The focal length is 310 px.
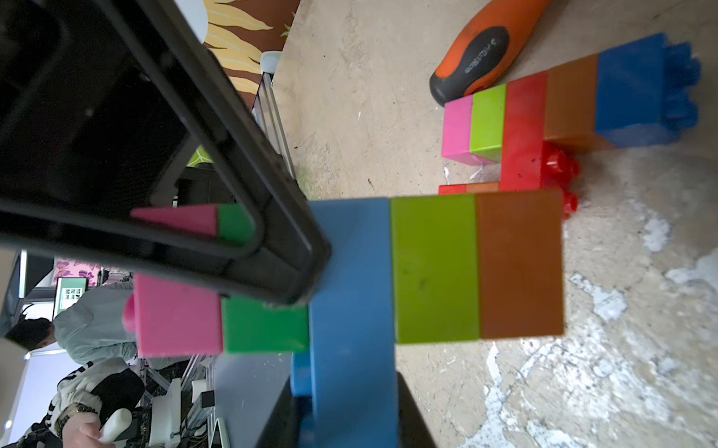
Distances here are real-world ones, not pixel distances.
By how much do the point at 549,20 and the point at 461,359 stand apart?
0.642 feet

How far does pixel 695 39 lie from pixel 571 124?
2.19 inches

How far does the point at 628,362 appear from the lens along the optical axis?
14.5 cm

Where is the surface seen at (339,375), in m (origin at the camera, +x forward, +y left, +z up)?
(0.072, 0.005, -0.032)

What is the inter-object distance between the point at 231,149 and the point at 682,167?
17.4 centimetres

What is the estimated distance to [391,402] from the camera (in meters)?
0.07

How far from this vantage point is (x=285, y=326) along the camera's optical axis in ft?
0.23

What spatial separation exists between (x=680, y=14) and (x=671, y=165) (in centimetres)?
6.0

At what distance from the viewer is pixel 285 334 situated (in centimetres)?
7.1

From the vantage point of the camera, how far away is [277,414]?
0.250ft

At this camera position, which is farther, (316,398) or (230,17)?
(230,17)

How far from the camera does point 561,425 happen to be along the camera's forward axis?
0.536 feet

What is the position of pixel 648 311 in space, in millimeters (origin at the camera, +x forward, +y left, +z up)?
(140, -122, -34)

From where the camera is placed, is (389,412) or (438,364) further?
(438,364)

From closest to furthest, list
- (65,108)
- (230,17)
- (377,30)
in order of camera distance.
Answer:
(65,108)
(377,30)
(230,17)

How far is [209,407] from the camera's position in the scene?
2.215 ft

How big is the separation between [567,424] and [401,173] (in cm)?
18.1

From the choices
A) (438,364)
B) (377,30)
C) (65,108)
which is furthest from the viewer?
(377,30)

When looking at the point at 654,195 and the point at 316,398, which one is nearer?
the point at 316,398

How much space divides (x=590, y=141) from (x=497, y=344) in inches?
4.48

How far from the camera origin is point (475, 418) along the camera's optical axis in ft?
0.66

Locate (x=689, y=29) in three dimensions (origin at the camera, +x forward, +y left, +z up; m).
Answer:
(0.135, -0.136, 0.076)

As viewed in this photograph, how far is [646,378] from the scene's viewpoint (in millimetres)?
140
